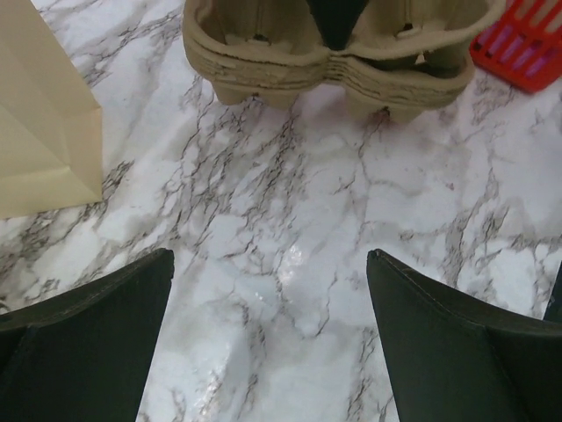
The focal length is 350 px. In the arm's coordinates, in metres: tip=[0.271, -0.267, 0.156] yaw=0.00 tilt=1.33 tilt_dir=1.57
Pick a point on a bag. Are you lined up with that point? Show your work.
Bag: at (49, 110)
Where the gripper would land if lowered straight down: (275, 315)
Error right in the picture ≈ -0.165 m
Error up in the picture ≈ 0.130 m
Picture right, in the arm's axes = (cos(yaw), sin(yaw)) = (cos(0.00), sin(0.00)) = (1.000, 0.000)
Picture up, in the arm's axes = (-sin(yaw), cos(yaw)) = (0.000, 1.000)
Move = error right * picture right + error up * picture up = -0.165 * (1.000, 0.000) + 0.130 * (0.000, 1.000) = (-0.165, 0.130) m
Goal = tip + move = (0.271, -0.267) + (-0.165, 0.130) = (0.106, -0.137) m
Distance to move = sqrt((-0.165)^2 + 0.130^2) = 0.210 m
Lined up (within 0.02 m)? 0.210 >= 0.02, so no
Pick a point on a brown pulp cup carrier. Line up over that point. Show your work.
Brown pulp cup carrier: at (405, 63)
Where the gripper would land if lowered straight down: (275, 315)
Error right in the picture ≈ 0.092 m
Error up in the picture ≈ 0.153 m
Picture right, in the arm's axes = (cos(yaw), sin(yaw)) = (cos(0.00), sin(0.00)) = (1.000, 0.000)
Picture up, in the arm's axes = (-sin(yaw), cos(yaw)) = (0.000, 1.000)
Move = error right * picture right + error up * picture up = 0.092 * (1.000, 0.000) + 0.153 * (0.000, 1.000) = (0.092, 0.153) m
Goal = tip + move = (0.271, -0.267) + (0.092, 0.153) = (0.363, -0.114) m
Distance to move = sqrt(0.092^2 + 0.153^2) = 0.179 m
Lined up before the move (within 0.02 m)? 0.179 >= 0.02, so no
